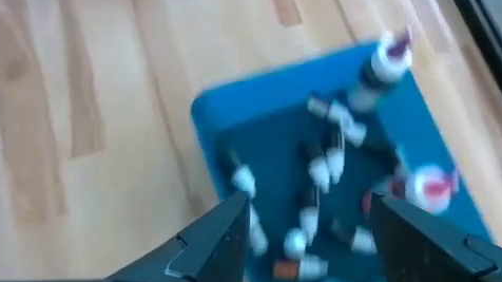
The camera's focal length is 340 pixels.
Prompt: how much sideways and how much vertical for the gripper to target the bottle at (386, 67)
Measure in centimetres. Round it. Format: JSON Use signs: + is right and up.
Response: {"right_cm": 6, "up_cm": 3}

Prompt: Find the distance between the bottle at (386, 67) and the camera. Measure in centimetres. Round it. Format: JSON
Response: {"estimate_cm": 25}

